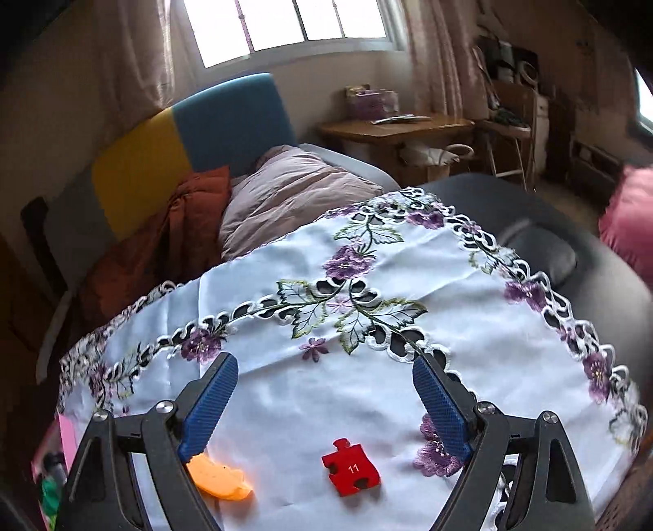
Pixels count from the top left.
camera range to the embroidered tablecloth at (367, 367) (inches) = 8
